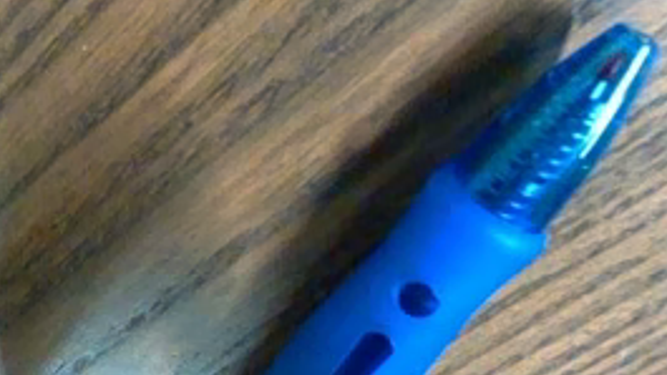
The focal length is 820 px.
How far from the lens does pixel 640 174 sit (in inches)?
3.18

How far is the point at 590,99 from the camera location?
7.1 centimetres

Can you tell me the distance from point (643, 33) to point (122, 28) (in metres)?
0.044

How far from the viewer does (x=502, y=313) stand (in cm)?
8.9

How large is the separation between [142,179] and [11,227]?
0.055 feet

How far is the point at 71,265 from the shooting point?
8.7 cm

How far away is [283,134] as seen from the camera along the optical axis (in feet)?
0.259

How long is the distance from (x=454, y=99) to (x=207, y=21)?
23mm

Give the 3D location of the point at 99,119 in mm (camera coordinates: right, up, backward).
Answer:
(-23, 7, -78)

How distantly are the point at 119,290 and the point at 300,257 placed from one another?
0.068 ft

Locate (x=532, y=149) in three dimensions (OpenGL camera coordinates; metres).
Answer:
(0.016, 0.003, -0.073)

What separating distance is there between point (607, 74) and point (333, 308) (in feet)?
0.108

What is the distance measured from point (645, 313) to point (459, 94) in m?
0.031

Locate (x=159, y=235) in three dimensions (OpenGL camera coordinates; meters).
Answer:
(-0.018, -0.005, -0.085)

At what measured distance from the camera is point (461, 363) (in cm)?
9.3

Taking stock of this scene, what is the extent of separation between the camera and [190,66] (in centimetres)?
7.5

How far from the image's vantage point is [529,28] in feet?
0.242

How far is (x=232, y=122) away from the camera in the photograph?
0.078 meters
